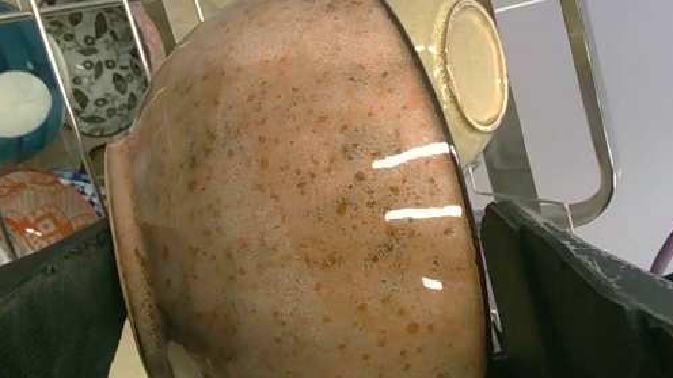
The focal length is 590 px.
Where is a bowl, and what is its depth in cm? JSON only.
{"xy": [314, 217], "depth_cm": 10.3}
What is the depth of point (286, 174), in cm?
10.5
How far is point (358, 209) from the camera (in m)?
0.103
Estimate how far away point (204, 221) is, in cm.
10.7
